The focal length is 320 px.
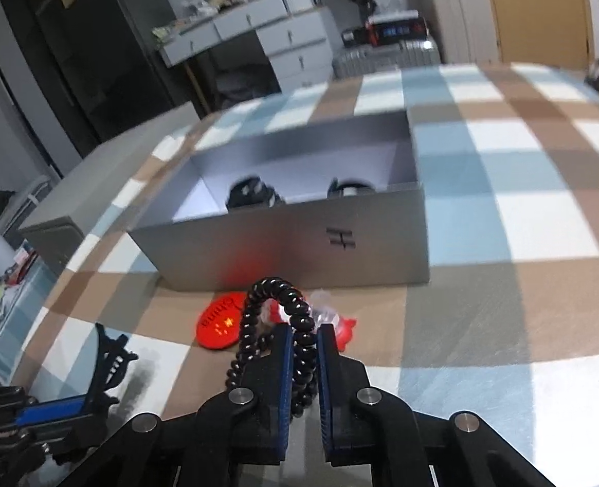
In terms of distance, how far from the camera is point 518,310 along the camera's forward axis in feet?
0.421

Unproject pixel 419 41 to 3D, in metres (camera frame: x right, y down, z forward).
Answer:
(0.486, -0.834, 1.043)

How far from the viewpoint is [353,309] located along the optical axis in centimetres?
16.6

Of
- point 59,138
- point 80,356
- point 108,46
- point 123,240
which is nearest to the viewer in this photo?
point 80,356

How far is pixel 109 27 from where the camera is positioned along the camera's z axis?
1353 millimetres

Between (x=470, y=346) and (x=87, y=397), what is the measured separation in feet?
0.648

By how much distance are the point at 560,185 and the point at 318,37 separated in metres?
1.512

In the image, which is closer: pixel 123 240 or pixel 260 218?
pixel 260 218

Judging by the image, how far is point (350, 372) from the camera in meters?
0.088

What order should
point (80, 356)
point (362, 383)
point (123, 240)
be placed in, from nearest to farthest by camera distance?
point (362, 383) < point (80, 356) < point (123, 240)

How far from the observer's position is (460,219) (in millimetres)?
186

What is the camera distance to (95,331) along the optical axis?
228 millimetres

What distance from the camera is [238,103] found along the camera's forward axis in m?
1.782

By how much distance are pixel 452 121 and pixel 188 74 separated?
75.70 inches

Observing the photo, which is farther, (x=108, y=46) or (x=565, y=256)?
(x=108, y=46)

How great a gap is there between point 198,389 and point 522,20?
2.293 meters

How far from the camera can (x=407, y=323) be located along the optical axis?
0.149m

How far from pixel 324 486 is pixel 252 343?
2.92 inches

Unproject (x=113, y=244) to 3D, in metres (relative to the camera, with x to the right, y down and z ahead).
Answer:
(-0.224, -0.001, 0.335)

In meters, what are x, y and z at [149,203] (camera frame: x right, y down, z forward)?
(-0.107, -0.029, 0.209)

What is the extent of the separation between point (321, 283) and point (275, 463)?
120 mm

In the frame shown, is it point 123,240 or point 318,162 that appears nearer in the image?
point 318,162

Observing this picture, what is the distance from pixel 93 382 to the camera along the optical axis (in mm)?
131
